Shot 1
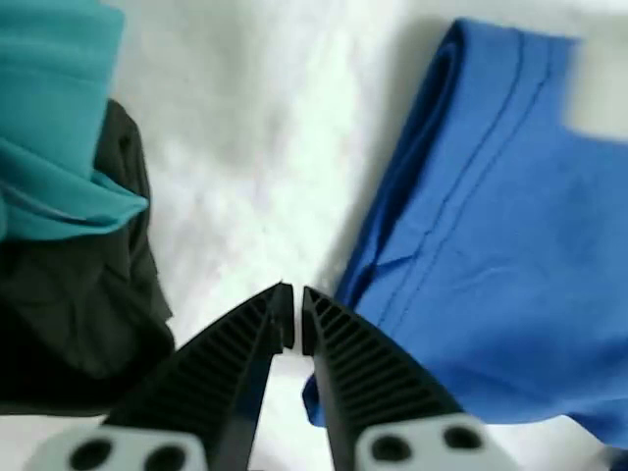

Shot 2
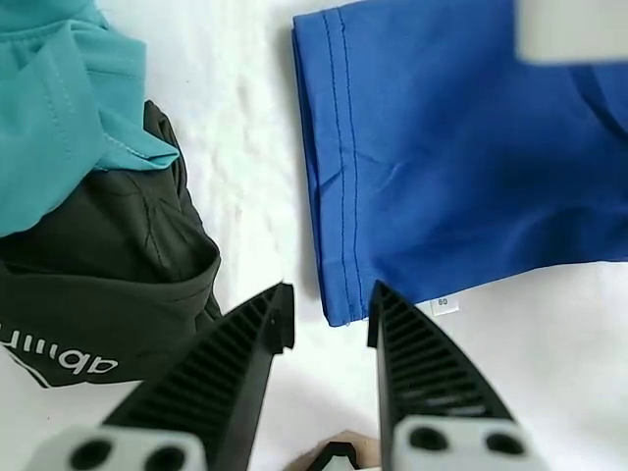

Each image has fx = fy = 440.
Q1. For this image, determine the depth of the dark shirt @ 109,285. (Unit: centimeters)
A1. 19.1 centimetres

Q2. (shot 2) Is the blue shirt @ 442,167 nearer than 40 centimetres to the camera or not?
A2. Yep

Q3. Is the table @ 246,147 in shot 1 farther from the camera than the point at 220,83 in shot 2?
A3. Nope

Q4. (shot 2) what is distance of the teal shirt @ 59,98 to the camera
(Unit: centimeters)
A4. 16.2 centimetres

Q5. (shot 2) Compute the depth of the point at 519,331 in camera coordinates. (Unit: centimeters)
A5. 25.6 centimetres

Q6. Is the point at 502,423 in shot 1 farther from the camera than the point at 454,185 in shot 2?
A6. Nope

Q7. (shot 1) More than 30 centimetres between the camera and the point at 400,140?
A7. Nope

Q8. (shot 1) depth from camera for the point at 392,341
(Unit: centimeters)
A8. 10.6 centimetres

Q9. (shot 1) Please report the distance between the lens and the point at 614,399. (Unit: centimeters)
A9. 18.2 centimetres

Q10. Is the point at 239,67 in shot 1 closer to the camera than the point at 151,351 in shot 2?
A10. Yep

